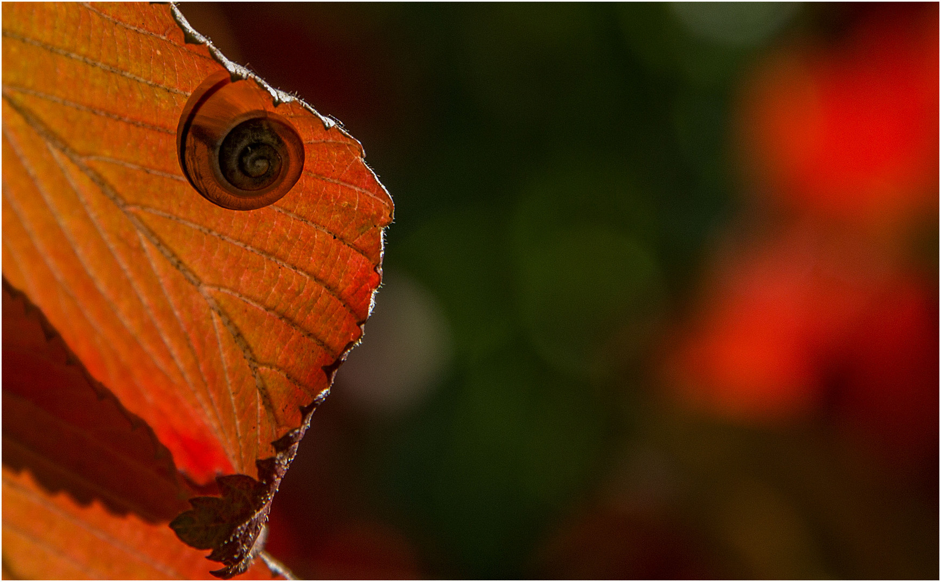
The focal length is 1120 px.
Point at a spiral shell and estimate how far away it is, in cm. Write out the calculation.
Pixel: (237, 144)
Edges: (197, 87), (274, 201)
Size in the image = √((274 - 197)² + (201 - 87)²) = 138 px
Real size ≈ 1.5 cm
Depth = focal length · real size / size in the image = 1120 · 1.5 / 138 = 12.2 cm
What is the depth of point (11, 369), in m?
0.129
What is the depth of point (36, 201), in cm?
12.5
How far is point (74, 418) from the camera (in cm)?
13.0
